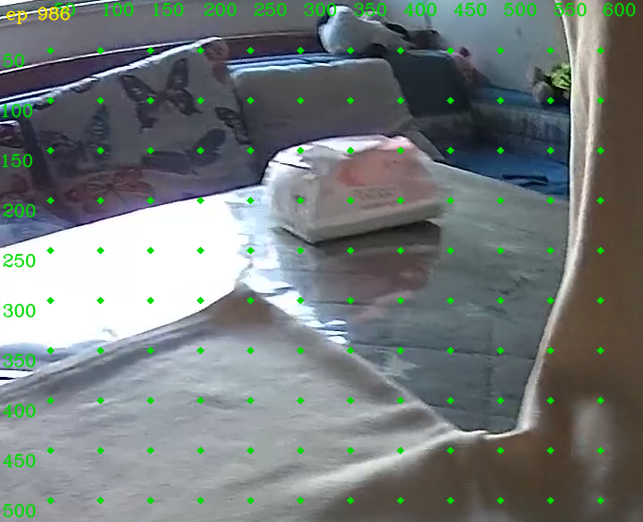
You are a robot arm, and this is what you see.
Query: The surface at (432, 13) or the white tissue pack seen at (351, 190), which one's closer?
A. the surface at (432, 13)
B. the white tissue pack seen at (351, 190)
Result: B
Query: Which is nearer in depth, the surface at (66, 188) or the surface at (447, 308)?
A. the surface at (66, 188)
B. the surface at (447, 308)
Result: B
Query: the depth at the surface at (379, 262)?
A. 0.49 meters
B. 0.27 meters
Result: A
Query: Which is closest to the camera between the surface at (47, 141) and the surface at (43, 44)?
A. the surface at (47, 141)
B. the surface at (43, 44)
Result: A
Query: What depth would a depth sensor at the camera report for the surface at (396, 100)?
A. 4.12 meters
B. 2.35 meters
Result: B
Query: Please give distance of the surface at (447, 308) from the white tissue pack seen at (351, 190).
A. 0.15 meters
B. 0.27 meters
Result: A
